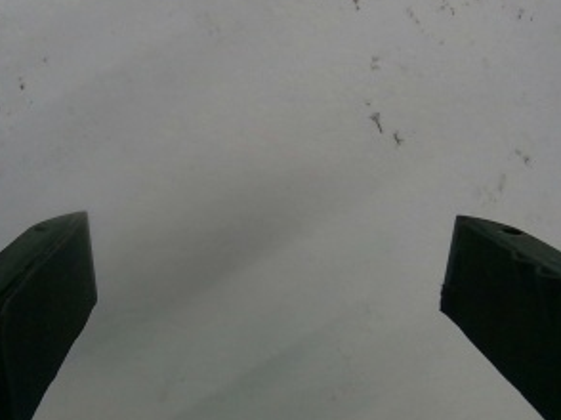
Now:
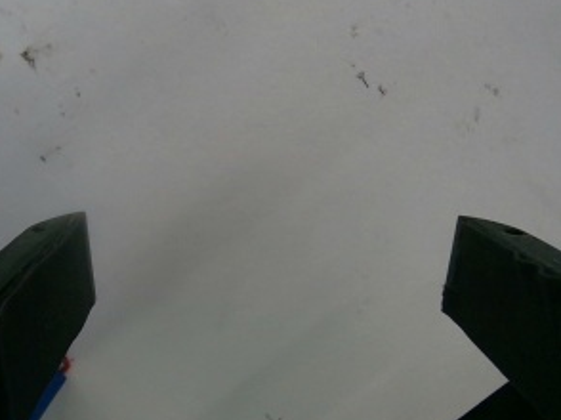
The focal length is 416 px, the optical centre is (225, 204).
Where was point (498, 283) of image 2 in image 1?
on the gripper
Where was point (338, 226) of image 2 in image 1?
[323, 293]
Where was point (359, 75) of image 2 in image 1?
[373, 116]
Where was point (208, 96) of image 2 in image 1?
[187, 114]
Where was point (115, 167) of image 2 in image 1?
[57, 184]
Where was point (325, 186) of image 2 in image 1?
[314, 243]
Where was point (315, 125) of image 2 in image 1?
[313, 168]
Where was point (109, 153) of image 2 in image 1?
[52, 166]
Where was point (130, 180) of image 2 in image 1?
[74, 203]
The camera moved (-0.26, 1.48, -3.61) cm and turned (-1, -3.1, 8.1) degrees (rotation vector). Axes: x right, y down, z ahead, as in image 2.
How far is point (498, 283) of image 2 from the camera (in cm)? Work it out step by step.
Same point in image 1: it moves with the camera, so can't triangulate
Depth by eye ≈ 7.7 cm
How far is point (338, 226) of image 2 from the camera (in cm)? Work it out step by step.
Same point in image 1: (323, 293)
Lens distortion: small
Corrected for the turn = (323, 293) rotated by (1, 3.1, -8.1) degrees = (358, 270)
Parallax in y = 270 - 226 = 44 px
Pixels from centre = 270 - 204 = 66 px
Depth = (focal length * move down - pixels from centre * move ahead) / parallax = (416 * 1.48 - 66 * (-3.61)) / 44 = (615.68 - (-238.26)) / 44 = 853.94 / 44 = 19.4 cm
